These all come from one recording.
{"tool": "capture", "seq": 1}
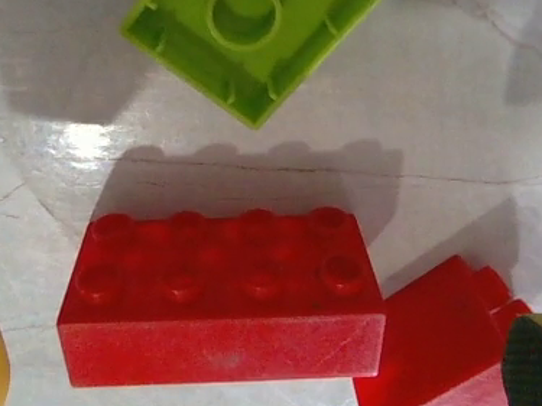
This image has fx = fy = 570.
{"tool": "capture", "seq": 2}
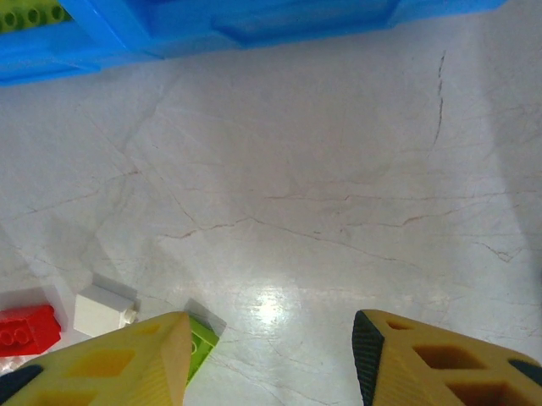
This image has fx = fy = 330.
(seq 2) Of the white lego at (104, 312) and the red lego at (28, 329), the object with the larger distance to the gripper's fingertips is the red lego.
